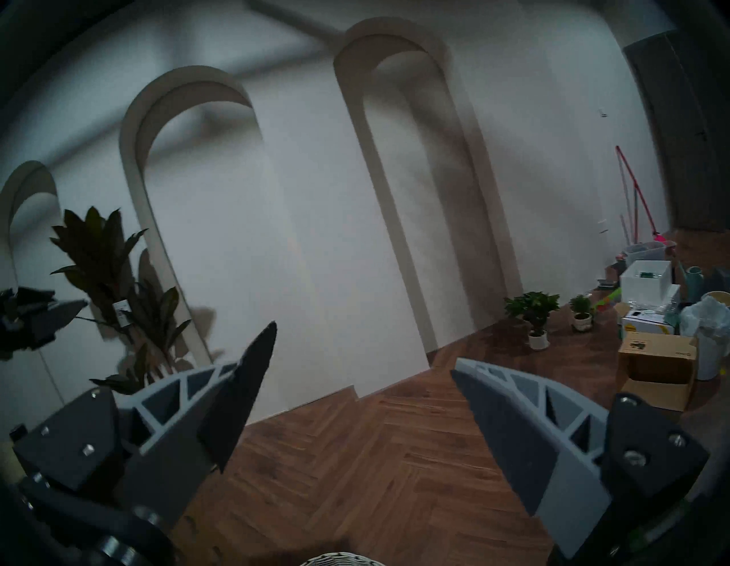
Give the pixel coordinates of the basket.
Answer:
(344, 560)

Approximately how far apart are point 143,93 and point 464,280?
7.727 feet

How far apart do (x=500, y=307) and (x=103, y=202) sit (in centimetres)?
264.8

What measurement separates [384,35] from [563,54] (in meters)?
1.744

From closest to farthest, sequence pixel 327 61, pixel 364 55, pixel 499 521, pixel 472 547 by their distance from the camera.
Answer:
1. pixel 472 547
2. pixel 499 521
3. pixel 327 61
4. pixel 364 55

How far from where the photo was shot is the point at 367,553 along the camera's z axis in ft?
2.473

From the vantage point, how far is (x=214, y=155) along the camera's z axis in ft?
5.142

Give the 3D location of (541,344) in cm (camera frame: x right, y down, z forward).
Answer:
(103.2, 35.1, 149.9)

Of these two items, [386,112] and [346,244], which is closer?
[346,244]

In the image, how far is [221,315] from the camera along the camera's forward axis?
5.513 feet

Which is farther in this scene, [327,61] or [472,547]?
[327,61]

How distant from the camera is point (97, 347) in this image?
4.973ft

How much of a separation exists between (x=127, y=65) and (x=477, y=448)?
271.0 centimetres

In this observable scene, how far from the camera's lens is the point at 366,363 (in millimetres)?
1681

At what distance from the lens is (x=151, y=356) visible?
135.5 centimetres

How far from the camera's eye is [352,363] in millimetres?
1665

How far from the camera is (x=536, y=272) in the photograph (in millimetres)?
1839

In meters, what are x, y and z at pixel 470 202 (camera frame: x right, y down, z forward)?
(0.763, -0.570, 1.897)
